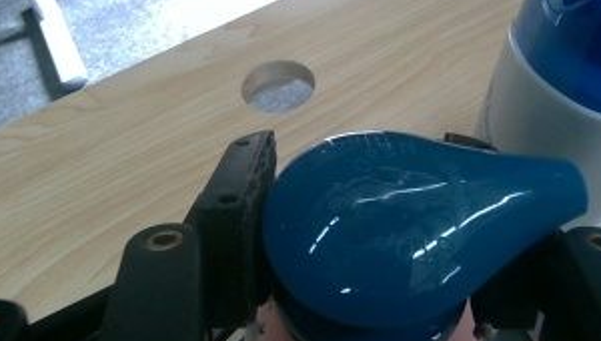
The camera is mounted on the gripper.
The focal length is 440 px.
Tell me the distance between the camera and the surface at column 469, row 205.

approximately 7.1 cm

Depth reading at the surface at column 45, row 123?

approximately 29.6 cm

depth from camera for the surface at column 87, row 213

approximately 25.1 cm

